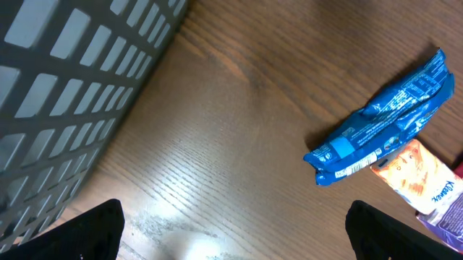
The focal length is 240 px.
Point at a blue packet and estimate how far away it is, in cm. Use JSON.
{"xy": [381, 126], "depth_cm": 25.6}
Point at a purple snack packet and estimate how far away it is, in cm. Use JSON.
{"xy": [443, 221], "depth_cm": 25.3}
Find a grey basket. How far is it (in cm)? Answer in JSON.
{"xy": [82, 46], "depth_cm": 13.2}
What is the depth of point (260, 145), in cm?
28.6
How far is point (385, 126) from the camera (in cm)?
25.6
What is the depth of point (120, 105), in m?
0.240
